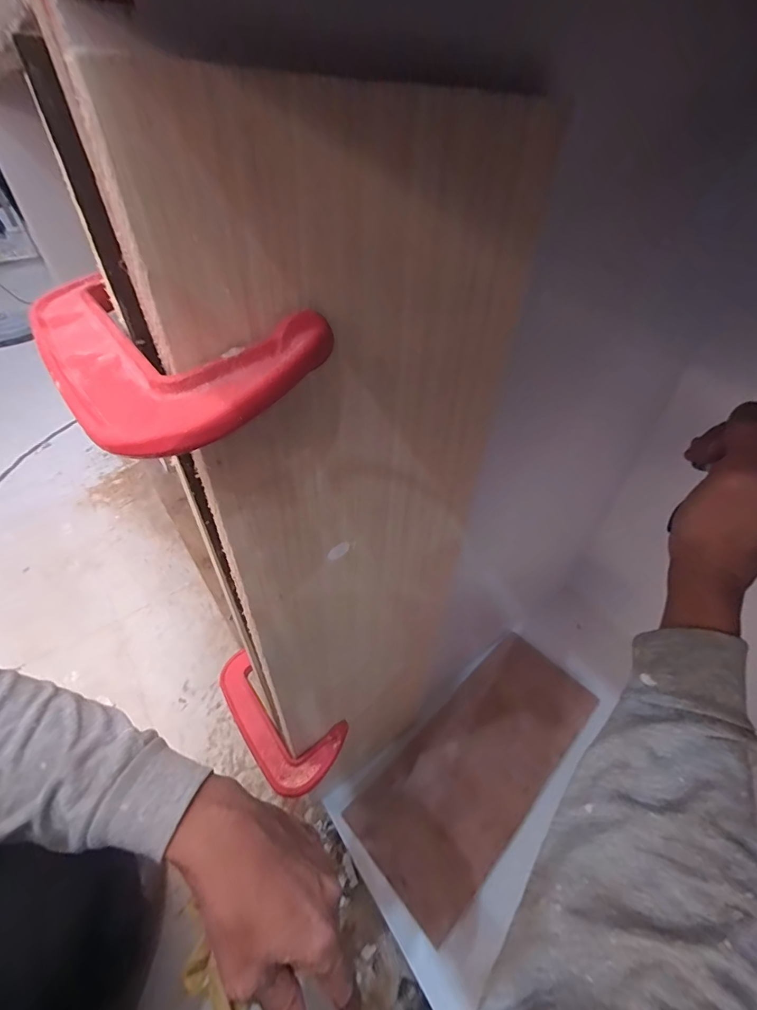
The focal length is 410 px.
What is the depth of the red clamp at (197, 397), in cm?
16.7
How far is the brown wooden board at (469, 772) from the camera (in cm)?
60.0
